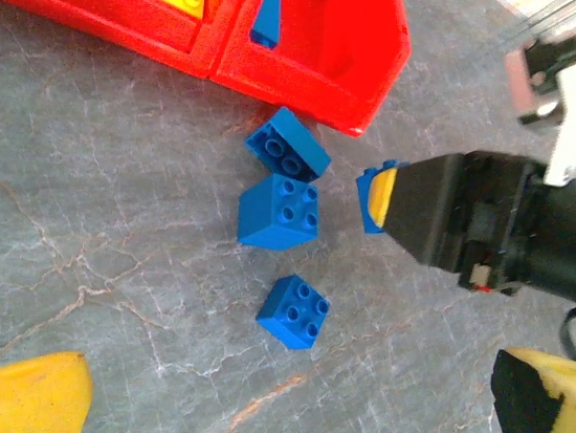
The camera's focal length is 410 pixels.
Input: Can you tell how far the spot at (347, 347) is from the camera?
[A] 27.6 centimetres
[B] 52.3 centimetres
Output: [A] 27.6 centimetres
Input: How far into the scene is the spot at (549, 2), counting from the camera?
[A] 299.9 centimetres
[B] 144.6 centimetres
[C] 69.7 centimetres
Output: [C] 69.7 centimetres
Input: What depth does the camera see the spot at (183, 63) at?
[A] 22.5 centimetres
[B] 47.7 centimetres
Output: [A] 22.5 centimetres
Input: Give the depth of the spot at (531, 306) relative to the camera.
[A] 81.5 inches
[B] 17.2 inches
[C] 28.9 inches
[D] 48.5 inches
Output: [B] 17.2 inches
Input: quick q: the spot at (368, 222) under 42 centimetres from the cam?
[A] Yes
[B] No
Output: [A] Yes
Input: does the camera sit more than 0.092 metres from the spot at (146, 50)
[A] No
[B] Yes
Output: [B] Yes
